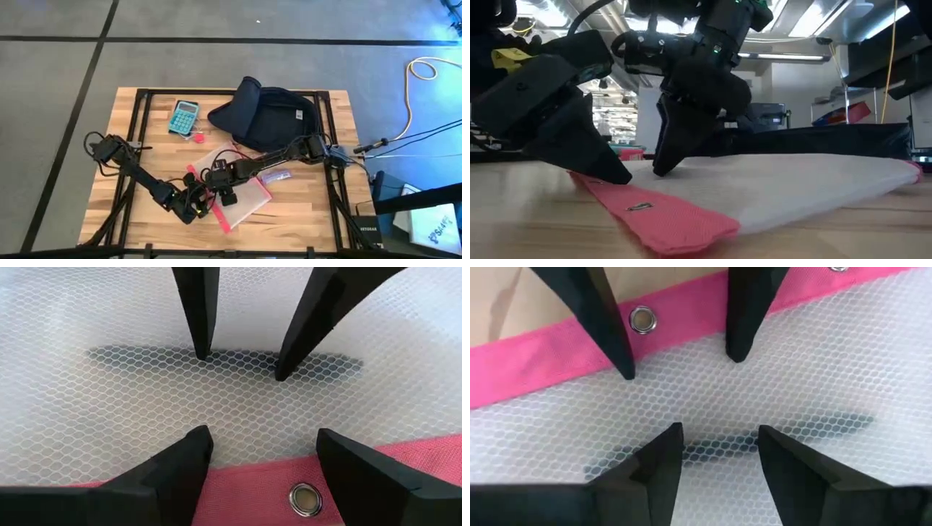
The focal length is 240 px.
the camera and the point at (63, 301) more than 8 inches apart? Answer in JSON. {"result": false}
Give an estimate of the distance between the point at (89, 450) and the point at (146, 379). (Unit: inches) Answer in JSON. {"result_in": 1.6}
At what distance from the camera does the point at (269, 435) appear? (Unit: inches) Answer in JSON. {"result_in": 4.3}
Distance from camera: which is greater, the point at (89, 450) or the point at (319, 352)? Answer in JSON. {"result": "point at (319, 352)"}
